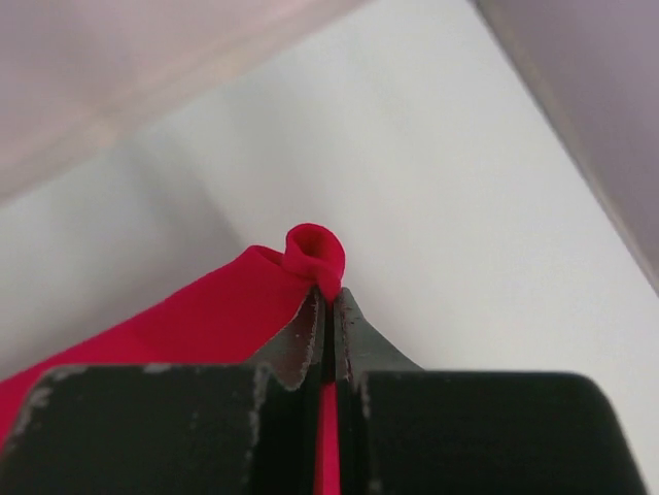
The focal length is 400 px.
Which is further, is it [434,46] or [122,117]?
[434,46]

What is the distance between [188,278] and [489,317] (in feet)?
0.779

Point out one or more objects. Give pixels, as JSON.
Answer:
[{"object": "red t-shirt", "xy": [314, 253]}]

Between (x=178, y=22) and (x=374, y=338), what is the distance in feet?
0.880

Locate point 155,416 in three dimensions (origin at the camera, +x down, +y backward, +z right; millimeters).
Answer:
(13, -32, -14)

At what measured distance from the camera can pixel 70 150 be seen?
286 mm

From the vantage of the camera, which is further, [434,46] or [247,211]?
[434,46]

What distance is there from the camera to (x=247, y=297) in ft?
0.606

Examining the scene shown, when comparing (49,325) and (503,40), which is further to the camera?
(503,40)

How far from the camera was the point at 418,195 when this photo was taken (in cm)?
32.8

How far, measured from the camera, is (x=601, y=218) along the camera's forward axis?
0.351 m

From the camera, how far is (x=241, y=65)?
12.44 inches

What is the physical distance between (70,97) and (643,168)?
1.448 ft

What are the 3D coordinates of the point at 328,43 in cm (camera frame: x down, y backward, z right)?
(-17.2, -33.4, -0.4)

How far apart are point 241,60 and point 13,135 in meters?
0.163

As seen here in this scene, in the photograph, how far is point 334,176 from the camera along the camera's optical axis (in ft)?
1.051

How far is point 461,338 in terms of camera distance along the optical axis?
0.320m

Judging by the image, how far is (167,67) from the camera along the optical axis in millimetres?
280
